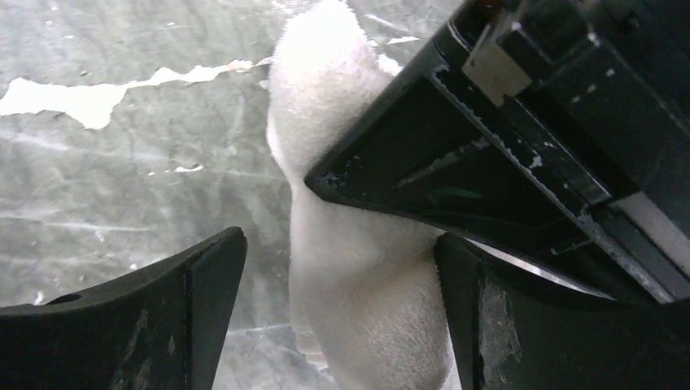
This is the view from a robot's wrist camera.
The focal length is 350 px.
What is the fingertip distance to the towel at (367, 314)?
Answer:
35 millimeters
